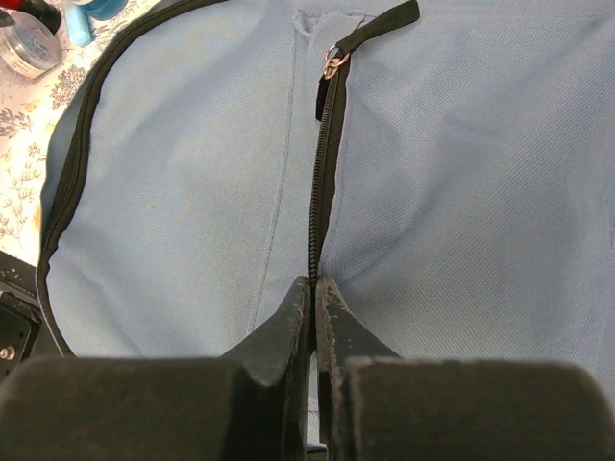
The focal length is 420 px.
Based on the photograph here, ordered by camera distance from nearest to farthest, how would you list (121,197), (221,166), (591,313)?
(591,313) → (221,166) → (121,197)

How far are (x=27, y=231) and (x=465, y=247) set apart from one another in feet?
1.531

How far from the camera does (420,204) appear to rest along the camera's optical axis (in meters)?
0.196

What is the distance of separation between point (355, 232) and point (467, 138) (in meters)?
0.071

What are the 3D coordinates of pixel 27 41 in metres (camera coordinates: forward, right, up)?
(0.459, -0.306, 0.206)

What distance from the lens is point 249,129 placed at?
0.868 ft

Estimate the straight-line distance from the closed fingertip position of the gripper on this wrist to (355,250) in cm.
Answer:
5.0

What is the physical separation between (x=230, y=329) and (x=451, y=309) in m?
0.123

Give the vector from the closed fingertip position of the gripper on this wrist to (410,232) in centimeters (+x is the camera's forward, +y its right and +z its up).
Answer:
(4.6, 4.6, 1.9)

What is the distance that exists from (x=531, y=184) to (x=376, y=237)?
0.076 m

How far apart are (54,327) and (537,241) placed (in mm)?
297

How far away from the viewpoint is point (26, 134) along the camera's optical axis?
0.490 meters

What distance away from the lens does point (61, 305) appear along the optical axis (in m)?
0.283

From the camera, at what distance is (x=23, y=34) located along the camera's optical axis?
1.504ft

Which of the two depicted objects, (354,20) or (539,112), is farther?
(354,20)

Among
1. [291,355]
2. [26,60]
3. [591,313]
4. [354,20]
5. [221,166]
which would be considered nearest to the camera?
[291,355]

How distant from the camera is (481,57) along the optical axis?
8.14 inches

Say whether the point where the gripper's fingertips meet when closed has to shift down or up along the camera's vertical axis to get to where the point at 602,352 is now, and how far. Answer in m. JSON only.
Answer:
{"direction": "down", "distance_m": 0.035}

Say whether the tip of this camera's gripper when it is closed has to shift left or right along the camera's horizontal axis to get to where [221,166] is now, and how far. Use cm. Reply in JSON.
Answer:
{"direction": "left", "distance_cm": 5.8}

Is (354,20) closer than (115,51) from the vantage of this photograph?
Yes

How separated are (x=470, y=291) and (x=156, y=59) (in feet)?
0.844

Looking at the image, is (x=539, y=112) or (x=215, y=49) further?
(x=215, y=49)

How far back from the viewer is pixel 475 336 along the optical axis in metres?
0.187

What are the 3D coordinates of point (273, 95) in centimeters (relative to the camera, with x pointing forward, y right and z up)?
(25.8, -2.1, 8.3)

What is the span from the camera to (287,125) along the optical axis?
0.252 meters

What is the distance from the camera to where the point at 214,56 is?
0.924ft

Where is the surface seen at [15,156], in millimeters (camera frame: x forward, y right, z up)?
(490, -340, 87)
